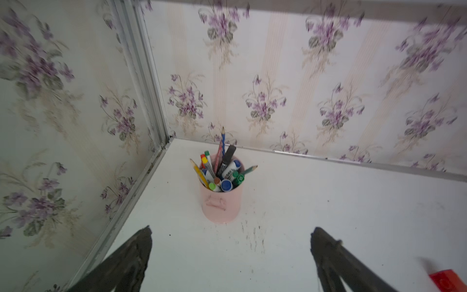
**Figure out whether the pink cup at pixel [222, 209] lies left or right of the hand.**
Left!

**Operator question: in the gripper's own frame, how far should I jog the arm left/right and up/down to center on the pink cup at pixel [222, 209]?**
Shift 17 mm left and 165 mm down.

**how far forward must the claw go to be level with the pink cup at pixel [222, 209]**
Something like 170 mm.

